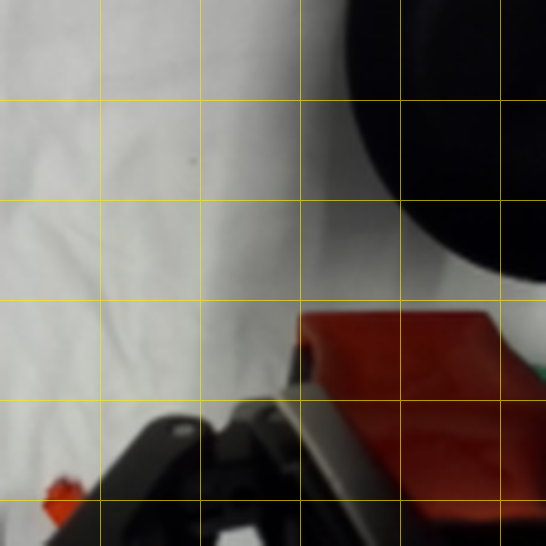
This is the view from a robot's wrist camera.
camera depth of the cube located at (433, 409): 11.6 centimetres
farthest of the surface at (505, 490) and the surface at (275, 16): the surface at (275, 16)
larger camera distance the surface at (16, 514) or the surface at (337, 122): the surface at (16, 514)
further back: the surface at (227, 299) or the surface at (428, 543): the surface at (227, 299)
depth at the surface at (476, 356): 13.6 centimetres
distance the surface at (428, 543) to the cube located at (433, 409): 4.7 centimetres
